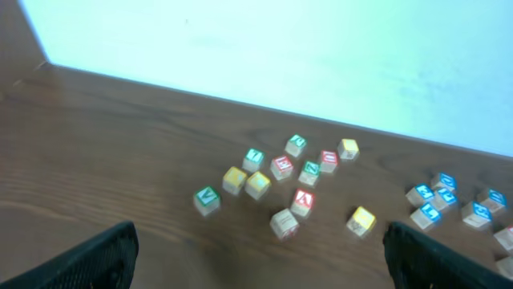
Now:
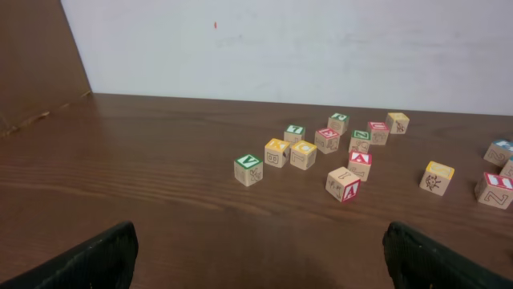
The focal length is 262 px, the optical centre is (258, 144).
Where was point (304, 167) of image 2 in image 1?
[257, 197]
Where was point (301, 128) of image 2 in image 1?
[260, 154]
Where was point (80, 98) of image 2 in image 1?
[34, 71]
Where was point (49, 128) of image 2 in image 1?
[3, 117]
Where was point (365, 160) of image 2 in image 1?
[307, 202]
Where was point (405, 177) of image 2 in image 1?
[338, 213]
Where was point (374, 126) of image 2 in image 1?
[326, 157]
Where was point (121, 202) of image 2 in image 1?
[90, 228]
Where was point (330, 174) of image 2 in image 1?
[274, 217]
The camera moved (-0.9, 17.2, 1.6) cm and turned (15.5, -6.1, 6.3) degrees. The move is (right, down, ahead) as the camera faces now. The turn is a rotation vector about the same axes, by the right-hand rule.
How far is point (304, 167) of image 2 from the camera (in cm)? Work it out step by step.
Same point in image 1: (257, 197)
Lens distortion: small
With the camera's turn undone = (257, 197) rotated by (-15.5, 6.1, -6.3) degrees = (297, 276)
Shift in y = 276 - 167 = 109 px
Pixels from centre = 276 - 144 = 132 px
Depth = (focal length * move down - pixels from centre * move ahead) / shift = (262 * 17.2 - 132 * 1.6) / 109 = (4506.4 - 211.2) / 109 = 4295.2 / 109 = 39.4 cm
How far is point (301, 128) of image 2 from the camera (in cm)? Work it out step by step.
Same point in image 1: (260, 154)
Lens distortion: small
With the camera's turn undone = (260, 154) rotated by (-15.5, 6.1, -6.3) degrees = (294, 226)
Shift in y = 226 - 128 = 98 px
Pixels from centre = 226 - 144 = 82 px
Depth = (focal length * move down - pixels from centre * move ahead) / shift = (262 * 17.2 - 82 * 1.6) / 98 = (4506.4 - 131.2) / 98 = 4375.2 / 98 = 44.6 cm
